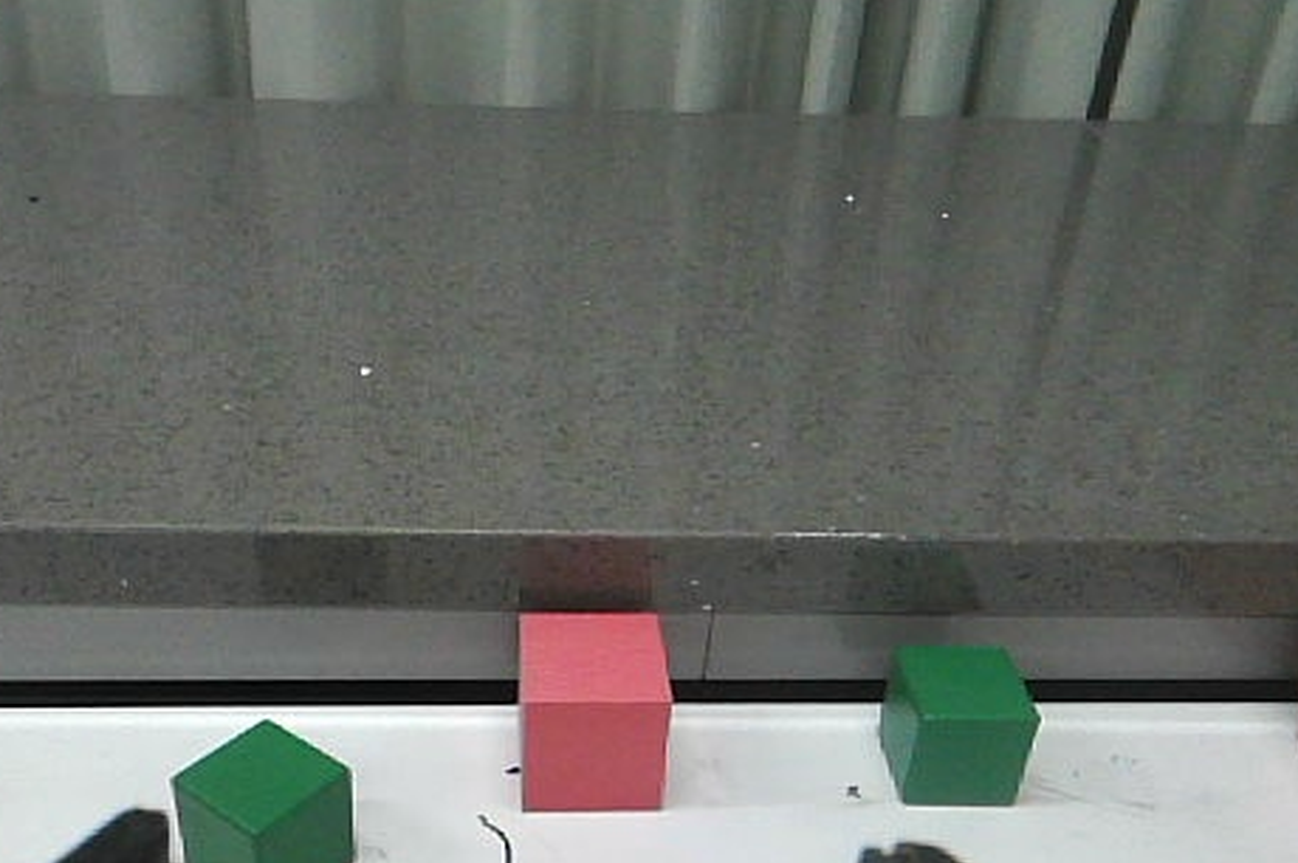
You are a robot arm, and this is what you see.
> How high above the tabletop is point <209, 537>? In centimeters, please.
8.9
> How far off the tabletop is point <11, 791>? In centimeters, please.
0.0
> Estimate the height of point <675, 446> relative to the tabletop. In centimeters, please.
9.5
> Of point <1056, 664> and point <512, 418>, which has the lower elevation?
point <1056, 664>
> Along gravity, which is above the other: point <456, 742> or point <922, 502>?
point <922, 502>
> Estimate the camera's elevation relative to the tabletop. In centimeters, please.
40.0
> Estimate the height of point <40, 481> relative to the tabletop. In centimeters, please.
9.4
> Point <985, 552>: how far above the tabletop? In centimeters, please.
8.7
